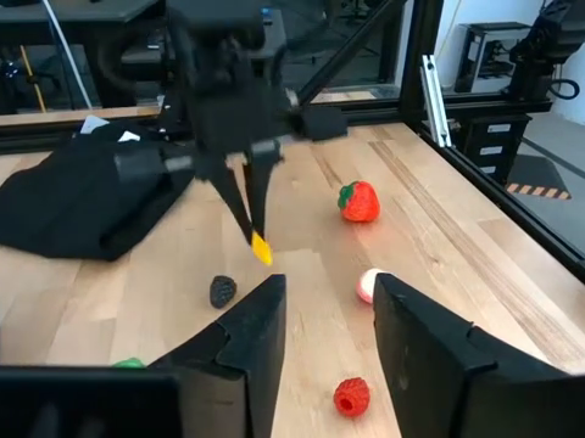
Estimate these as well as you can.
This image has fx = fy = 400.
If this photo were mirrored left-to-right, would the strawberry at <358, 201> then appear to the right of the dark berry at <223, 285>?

No.

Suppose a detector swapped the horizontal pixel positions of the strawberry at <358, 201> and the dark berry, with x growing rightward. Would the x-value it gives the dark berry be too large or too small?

Too large.

